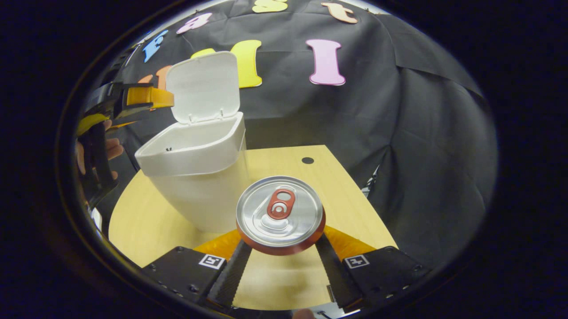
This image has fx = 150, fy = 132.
Operator: From the camera, how far is the bin seen at (195, 173)?
Robot: It's 188 mm away.
Operator: Tell me how far into the scene the point at (354, 123) sits, measured from the camera.
Robot: I'd estimate 610 mm.
Operator: is the pop can seen at (279, 214) more distant from the lens than the point at (271, 114)
Robot: No.
Operator: Tell me how far into the scene the desktop seen at (346, 195) sits, measured from the camera.
Robot: That's 437 mm.
